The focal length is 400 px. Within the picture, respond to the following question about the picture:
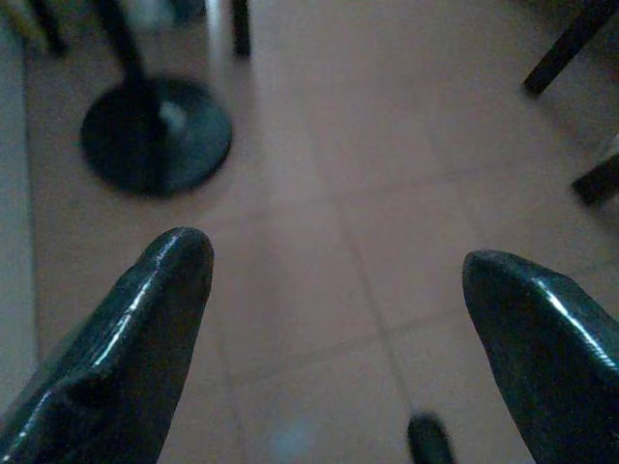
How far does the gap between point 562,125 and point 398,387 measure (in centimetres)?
75.3

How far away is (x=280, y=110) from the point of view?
2.861 ft

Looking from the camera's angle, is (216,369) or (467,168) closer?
(216,369)

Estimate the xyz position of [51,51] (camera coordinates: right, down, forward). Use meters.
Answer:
(-0.569, -0.397, 0.850)

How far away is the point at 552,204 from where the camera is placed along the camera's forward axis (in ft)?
2.842

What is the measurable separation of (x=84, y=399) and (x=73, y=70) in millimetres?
1014

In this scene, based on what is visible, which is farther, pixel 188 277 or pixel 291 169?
pixel 291 169

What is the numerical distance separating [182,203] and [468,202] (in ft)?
1.990

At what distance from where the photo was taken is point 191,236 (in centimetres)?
9.1

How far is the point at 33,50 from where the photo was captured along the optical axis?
86.1 cm

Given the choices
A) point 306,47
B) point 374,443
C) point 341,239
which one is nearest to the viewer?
point 374,443

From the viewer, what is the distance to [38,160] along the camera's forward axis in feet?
2.600

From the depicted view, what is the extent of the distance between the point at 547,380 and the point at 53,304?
31.73 inches

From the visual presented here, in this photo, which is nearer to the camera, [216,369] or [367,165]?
[216,369]

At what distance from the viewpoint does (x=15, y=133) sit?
0.761 metres

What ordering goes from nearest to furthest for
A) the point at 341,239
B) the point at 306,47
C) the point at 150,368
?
the point at 150,368 < the point at 341,239 < the point at 306,47

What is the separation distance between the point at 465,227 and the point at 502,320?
0.795m

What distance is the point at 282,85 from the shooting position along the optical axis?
89.4 centimetres

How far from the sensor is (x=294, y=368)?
0.691 metres

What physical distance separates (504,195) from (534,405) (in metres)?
0.882

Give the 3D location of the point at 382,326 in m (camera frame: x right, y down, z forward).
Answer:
(0.132, 0.176, 0.736)

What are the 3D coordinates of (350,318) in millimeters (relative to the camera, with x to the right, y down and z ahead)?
(72, 162, 736)

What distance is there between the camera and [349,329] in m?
0.729
